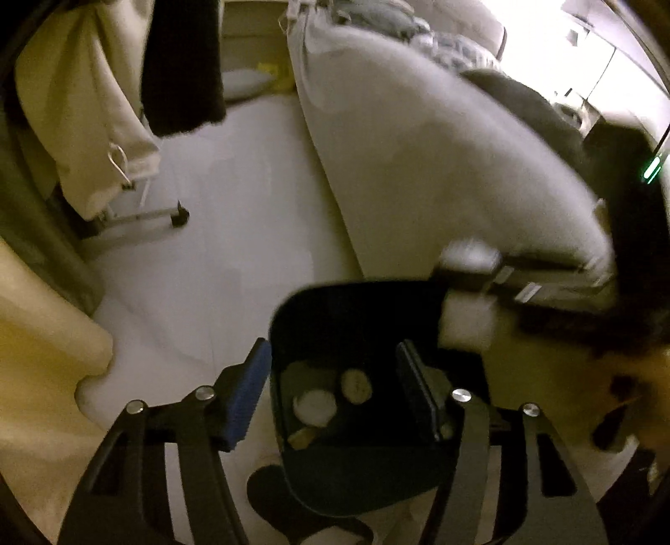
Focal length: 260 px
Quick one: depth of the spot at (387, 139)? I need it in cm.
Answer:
~37.3 cm
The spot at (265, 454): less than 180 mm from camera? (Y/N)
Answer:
N
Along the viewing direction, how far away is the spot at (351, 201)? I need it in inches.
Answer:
~19.9 in
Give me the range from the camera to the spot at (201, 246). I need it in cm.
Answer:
~54.2 cm
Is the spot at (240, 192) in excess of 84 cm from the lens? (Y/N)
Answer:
N
